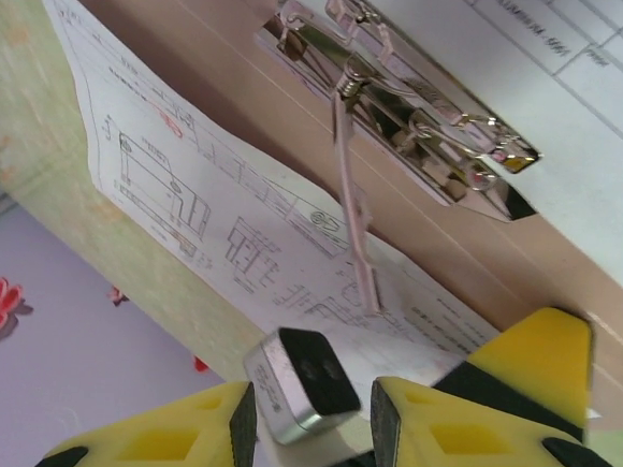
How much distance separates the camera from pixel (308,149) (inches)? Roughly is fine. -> 6 inches
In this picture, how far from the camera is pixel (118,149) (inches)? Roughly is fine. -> 10 inches
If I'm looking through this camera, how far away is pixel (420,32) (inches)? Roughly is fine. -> 4 inches
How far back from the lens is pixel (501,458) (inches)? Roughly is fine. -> 2 inches
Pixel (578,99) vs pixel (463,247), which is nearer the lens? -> pixel (578,99)
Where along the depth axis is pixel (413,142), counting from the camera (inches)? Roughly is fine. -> 5 inches
